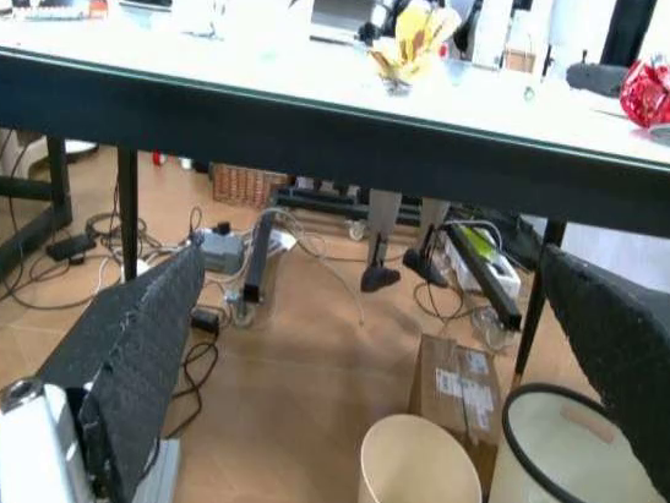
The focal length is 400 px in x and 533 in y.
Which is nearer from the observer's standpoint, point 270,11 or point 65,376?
point 65,376

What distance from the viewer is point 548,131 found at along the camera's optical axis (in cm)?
30.4

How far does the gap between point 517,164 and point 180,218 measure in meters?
1.95

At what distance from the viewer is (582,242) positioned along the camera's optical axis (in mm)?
1803

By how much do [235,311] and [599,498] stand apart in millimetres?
1107

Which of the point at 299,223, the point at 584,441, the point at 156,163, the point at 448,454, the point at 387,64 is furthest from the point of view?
the point at 156,163

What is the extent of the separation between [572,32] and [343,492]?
79.72 inches

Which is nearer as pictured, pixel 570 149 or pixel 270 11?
pixel 570 149

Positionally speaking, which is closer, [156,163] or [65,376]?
[65,376]

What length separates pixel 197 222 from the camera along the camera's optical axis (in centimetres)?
199.3

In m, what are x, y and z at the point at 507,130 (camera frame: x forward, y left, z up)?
(0.287, -0.125, 0.066)

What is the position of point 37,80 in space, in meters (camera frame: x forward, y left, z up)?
(0.270, 0.207, 0.089)

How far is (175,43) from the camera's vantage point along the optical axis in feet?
1.23

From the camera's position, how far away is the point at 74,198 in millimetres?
1983

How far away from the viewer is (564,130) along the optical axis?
0.32 metres

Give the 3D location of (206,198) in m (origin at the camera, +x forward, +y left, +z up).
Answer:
(2.241, 0.731, 0.226)

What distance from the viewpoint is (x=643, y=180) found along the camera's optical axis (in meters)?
0.29

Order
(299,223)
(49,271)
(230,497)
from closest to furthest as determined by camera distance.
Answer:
(230,497)
(49,271)
(299,223)

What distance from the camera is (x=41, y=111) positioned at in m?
0.28

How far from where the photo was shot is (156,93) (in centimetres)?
27.2

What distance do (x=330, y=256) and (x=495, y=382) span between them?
100.6 centimetres

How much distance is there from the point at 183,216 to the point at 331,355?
108.8cm

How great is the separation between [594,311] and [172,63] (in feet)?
0.99
